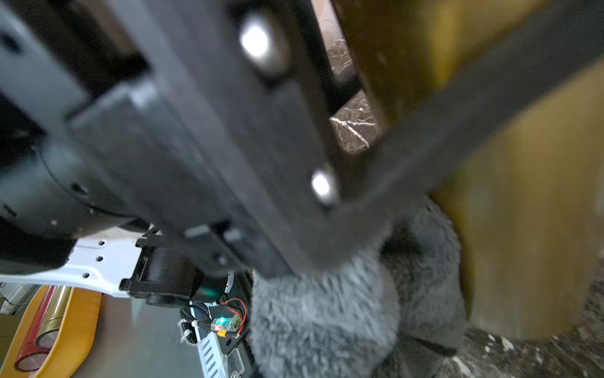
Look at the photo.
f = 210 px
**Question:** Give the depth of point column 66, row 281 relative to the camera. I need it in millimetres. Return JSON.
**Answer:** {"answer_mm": 224}

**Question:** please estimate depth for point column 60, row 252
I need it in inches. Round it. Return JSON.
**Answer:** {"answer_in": 4}

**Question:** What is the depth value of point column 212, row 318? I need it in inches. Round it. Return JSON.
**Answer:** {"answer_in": 13}

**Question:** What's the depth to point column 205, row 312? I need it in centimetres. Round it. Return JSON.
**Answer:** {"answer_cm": 35}

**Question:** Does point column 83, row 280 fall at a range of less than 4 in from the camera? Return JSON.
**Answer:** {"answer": false}

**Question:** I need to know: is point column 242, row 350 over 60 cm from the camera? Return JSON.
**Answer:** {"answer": false}

